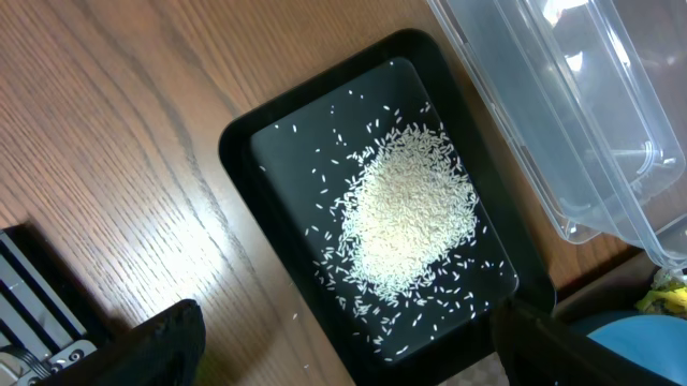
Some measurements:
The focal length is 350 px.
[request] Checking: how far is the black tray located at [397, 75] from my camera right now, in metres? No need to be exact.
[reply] 0.30 metres
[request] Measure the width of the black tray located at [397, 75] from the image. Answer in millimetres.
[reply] 198 millimetres
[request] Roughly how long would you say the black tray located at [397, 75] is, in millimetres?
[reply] 291 millimetres
